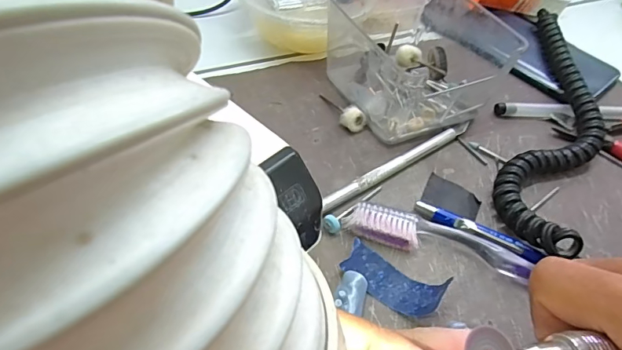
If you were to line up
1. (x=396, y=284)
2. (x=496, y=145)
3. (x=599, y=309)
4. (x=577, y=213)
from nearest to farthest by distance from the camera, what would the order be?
(x=599, y=309)
(x=396, y=284)
(x=577, y=213)
(x=496, y=145)

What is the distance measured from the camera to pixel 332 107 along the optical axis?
305 mm

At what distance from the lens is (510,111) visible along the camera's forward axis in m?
0.318

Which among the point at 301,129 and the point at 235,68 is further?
the point at 235,68

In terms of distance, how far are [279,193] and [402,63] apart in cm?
19.5

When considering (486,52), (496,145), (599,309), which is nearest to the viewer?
(599,309)

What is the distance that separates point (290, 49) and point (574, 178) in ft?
0.708

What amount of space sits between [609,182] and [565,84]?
0.084 m

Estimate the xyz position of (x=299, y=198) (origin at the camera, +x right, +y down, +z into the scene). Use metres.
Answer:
(-0.005, 0.010, 0.182)

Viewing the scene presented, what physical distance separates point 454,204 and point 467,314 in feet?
0.220

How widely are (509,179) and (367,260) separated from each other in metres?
0.106

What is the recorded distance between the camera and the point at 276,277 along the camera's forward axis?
0.067 meters

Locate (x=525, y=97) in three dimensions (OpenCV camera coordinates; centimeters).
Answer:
(16.4, -5.9, 33.9)

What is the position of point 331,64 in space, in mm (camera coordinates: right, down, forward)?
(14, -78, 312)

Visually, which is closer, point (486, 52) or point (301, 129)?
point (301, 129)

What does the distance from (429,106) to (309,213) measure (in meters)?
0.156

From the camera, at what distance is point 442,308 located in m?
0.220

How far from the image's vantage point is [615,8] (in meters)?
0.467

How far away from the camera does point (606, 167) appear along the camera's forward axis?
29.8cm

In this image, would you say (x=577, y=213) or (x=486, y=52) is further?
(x=486, y=52)

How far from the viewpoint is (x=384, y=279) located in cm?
22.4

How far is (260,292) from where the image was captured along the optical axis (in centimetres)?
6.3

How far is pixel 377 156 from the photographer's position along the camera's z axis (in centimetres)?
28.1
